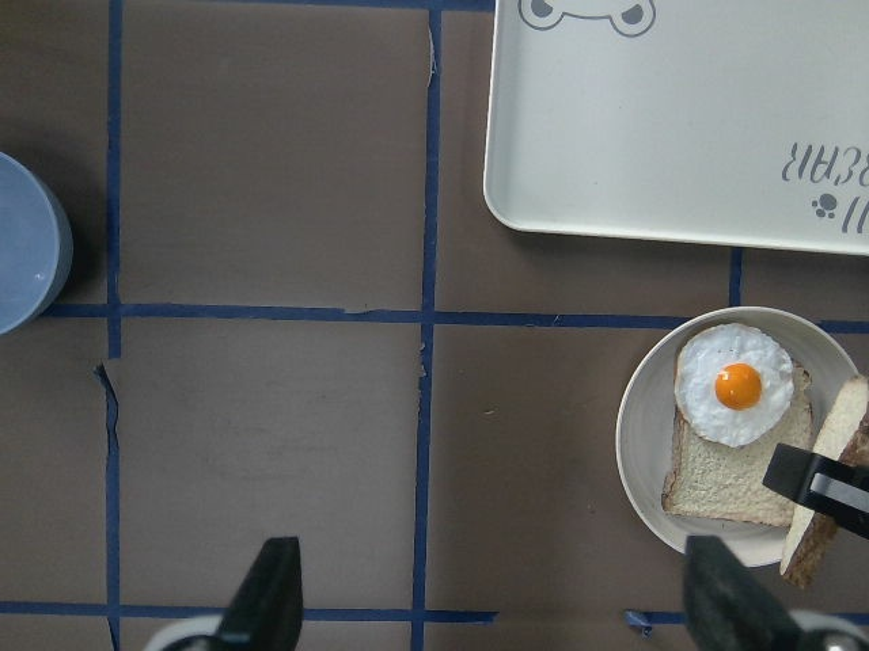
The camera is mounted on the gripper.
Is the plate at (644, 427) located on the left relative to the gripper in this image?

No

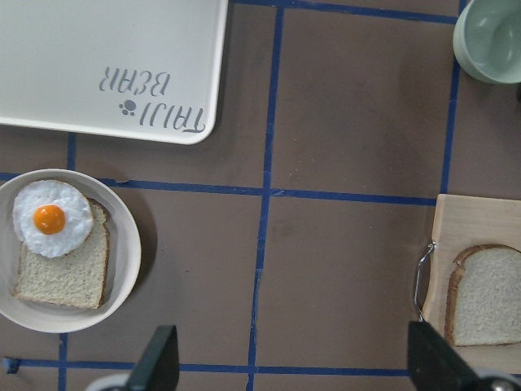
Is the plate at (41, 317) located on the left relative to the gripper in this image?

Yes

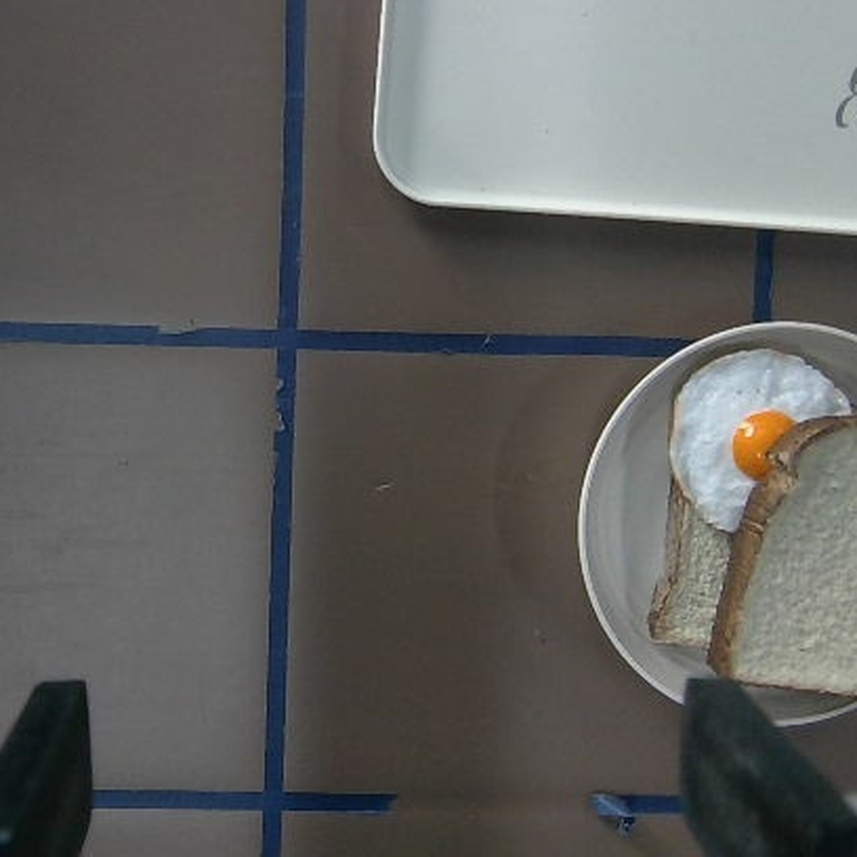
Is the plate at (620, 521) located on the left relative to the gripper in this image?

No

